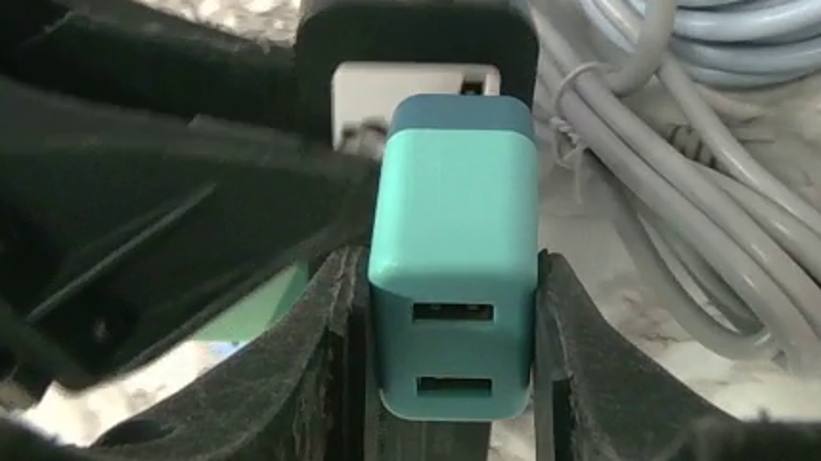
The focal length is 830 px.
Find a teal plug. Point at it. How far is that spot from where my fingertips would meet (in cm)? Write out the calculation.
Where the fingertips would meet: pixel (459, 269), depth ≈ 14.9 cm
Teal plug: pixel (452, 264), depth ≈ 12.4 cm
Ahead = object depth - fingertip depth = 12.4 - 14.9 = -2.5 cm
Right of the fingertips ≈ 0.0 cm
Down from the fingertips ≈ -0.4 cm
Distance = √(ahead² + right² + down²) = √((-2.5)² + 0.0² + (-0.4)²) = 2.5 cm
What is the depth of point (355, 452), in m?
0.108
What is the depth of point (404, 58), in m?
0.164
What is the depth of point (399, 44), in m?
0.162
